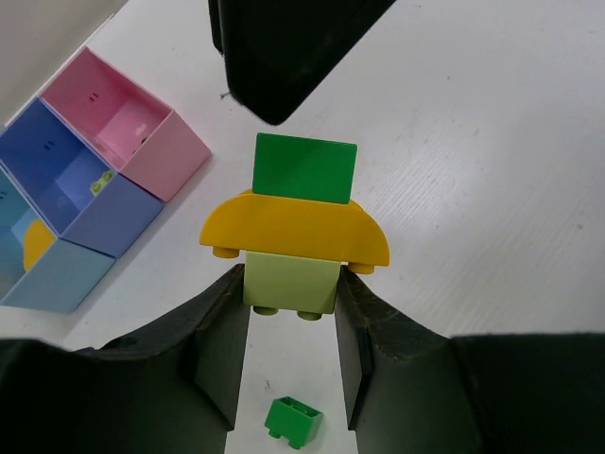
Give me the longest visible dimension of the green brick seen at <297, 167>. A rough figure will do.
3 centimeters
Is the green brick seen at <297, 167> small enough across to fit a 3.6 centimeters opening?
Yes
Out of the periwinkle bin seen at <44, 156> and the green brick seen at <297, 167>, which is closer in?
The green brick
